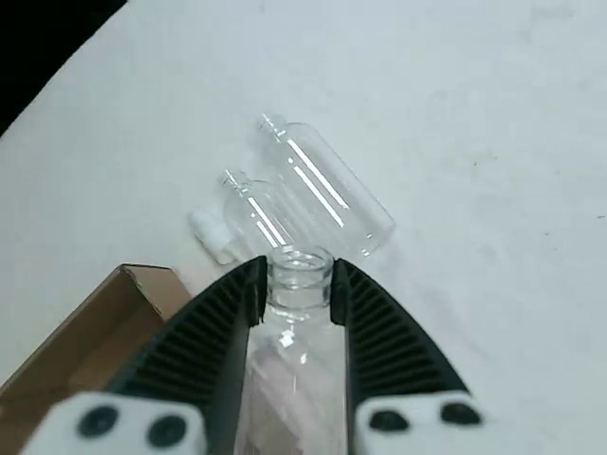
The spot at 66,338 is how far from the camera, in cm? 30.9 centimeters, roughly.
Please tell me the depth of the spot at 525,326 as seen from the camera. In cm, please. 24.6 centimeters.
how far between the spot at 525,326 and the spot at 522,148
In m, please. Roughly 0.108 meters.
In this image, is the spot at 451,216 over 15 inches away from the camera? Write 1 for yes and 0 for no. 0
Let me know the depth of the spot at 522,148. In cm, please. 26.6 centimeters, roughly.
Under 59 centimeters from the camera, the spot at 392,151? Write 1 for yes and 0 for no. 1
